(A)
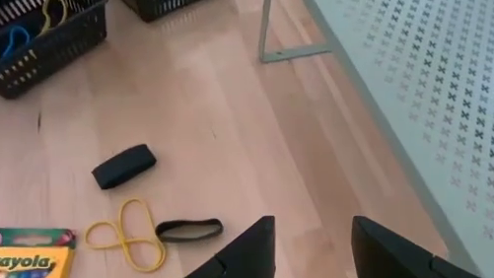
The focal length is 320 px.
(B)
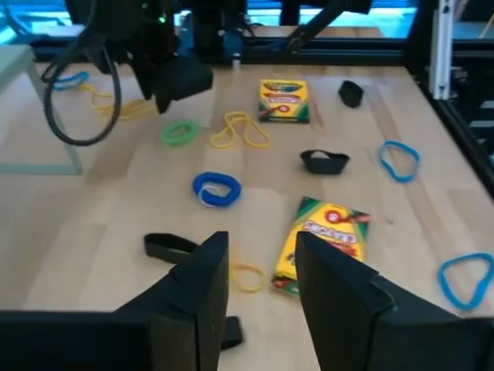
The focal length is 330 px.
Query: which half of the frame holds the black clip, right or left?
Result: right
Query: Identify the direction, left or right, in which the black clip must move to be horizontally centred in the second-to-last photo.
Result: right
